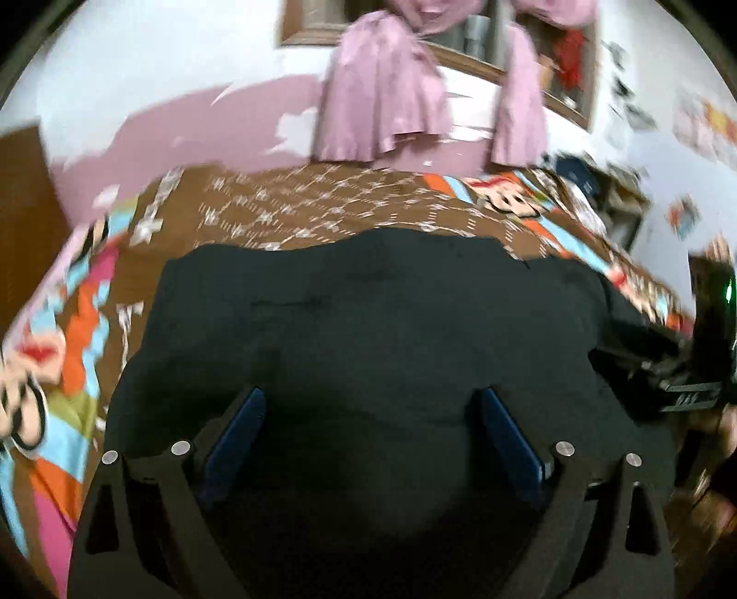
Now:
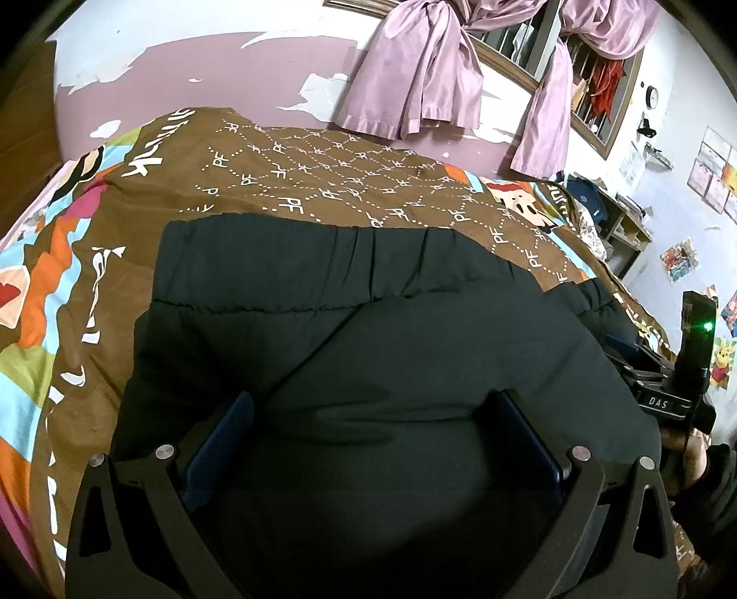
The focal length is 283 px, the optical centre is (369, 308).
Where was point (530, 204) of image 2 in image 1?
[517, 194]
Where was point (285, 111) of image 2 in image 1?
[267, 154]
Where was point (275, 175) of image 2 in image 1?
[260, 222]
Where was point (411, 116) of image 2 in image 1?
[384, 134]
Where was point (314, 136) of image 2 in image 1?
[296, 173]
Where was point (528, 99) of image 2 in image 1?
[495, 90]
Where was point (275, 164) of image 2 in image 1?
[260, 212]
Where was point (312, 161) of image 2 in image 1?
[295, 200]
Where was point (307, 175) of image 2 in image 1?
[289, 215]
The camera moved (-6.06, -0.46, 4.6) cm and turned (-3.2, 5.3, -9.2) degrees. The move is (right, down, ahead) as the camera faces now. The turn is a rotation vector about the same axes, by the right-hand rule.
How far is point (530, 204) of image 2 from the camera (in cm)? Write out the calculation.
Same point in image 1: (517, 194)
Lens distortion: too large to triangulate
Depth ≈ 85.6 cm
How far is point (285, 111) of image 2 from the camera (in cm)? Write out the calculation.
Same point in image 1: (267, 154)
Lens distortion: too large to triangulate
Depth ≈ 66.6 cm
